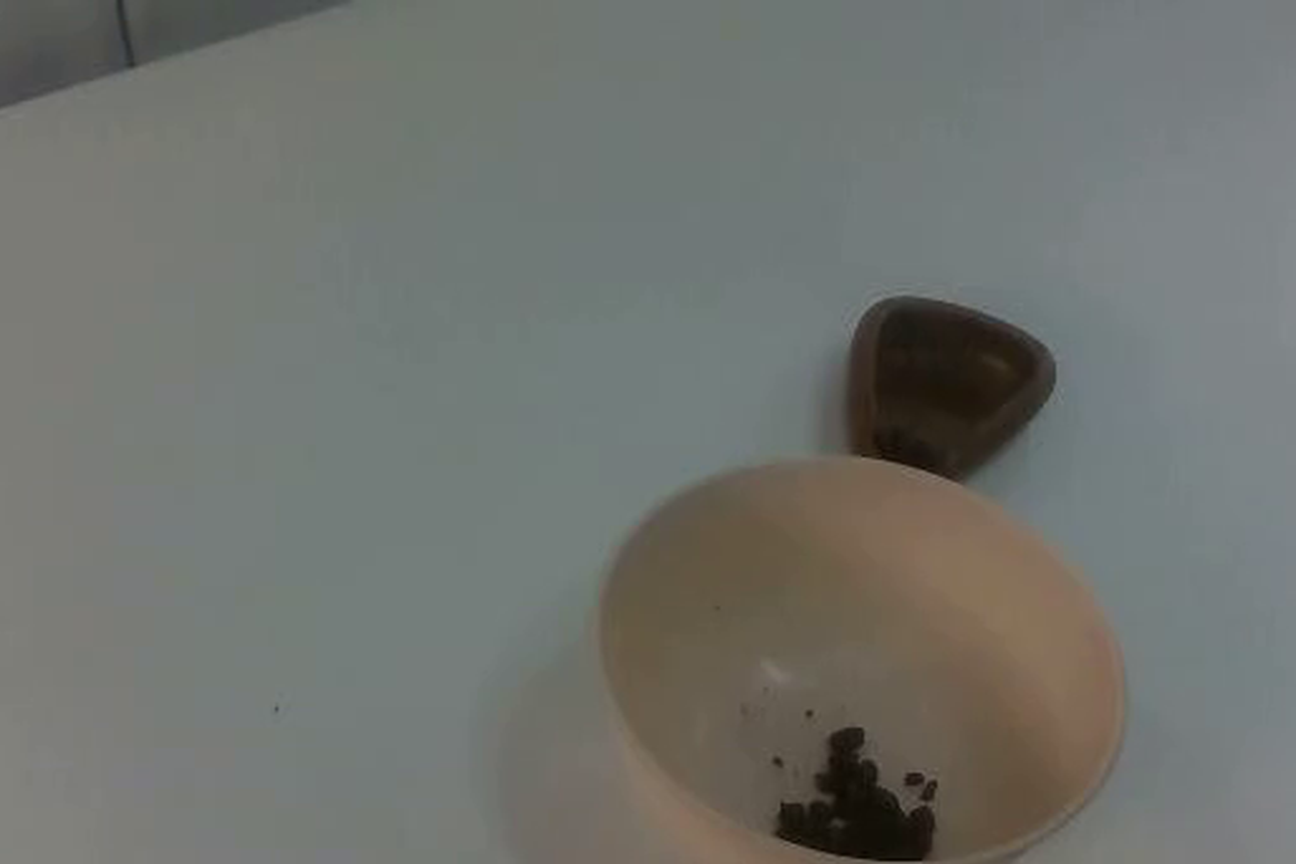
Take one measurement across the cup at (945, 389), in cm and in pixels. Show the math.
True span ≈ 7.2 cm
Edge pixels: (847, 363), (1038, 414)
Span in the image = √((1038 − 847)² + (414 − 363)²) = 198 px
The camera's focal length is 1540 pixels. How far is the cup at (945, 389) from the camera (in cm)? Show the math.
Distance from the camera = focal length × true span / span in the image = 1540 × 7.2 / 198 = 56.0 cm
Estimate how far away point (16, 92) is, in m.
0.73
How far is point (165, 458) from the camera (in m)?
0.56
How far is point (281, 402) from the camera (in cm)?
57.8
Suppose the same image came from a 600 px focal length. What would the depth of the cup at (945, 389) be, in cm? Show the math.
Distance from the camera = focal length × true span / span in the image = 600 × 7.2 / 198 = 21.8 cm
